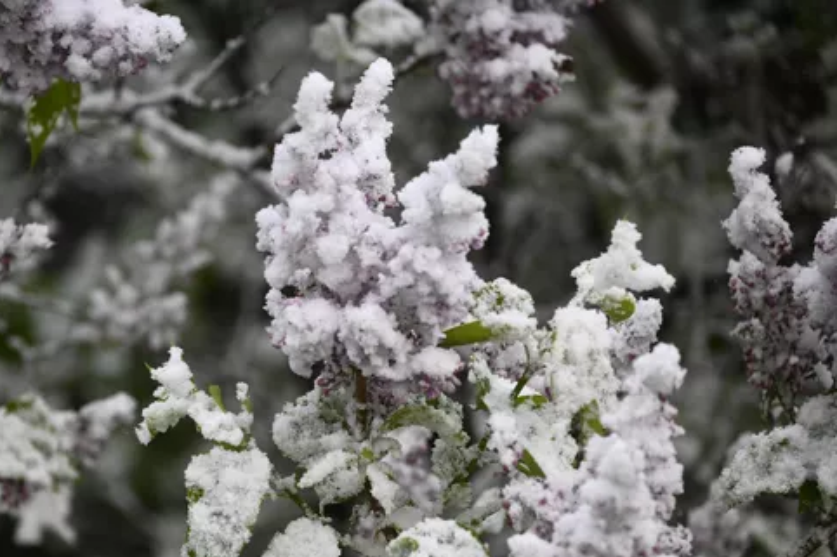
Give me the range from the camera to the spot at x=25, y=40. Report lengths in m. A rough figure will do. 0.80
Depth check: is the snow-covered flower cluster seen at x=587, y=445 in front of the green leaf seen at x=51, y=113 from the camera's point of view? yes
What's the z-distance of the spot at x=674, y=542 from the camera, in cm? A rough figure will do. 69
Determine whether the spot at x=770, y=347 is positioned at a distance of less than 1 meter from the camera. yes
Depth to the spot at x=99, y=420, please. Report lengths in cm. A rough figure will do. 108
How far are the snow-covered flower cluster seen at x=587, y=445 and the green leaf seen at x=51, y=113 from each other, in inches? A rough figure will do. 14
